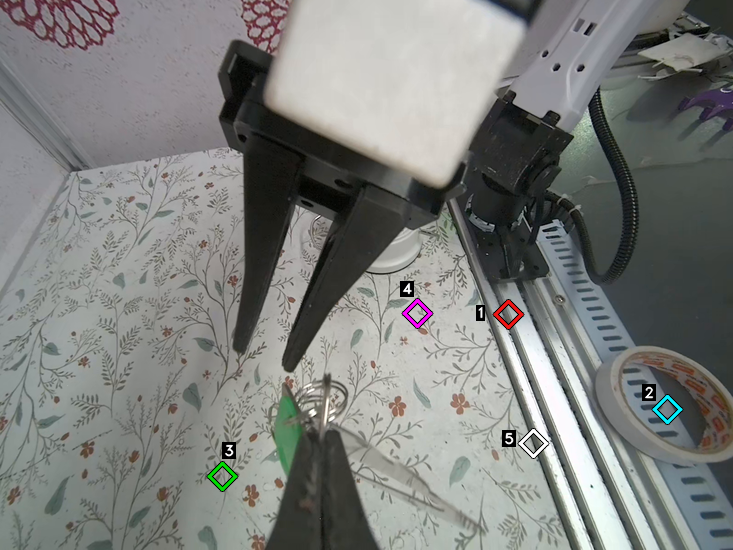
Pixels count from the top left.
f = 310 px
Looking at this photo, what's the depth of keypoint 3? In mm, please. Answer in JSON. {"value_mm": 298}
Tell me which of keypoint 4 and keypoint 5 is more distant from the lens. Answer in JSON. {"value": "keypoint 4"}
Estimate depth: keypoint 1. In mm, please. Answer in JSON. {"value_mm": 394}
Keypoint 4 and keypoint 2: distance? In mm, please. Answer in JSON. {"value_mm": 239}
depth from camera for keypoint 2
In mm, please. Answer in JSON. {"value_mm": 341}
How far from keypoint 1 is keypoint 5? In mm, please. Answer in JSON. {"value_mm": 128}
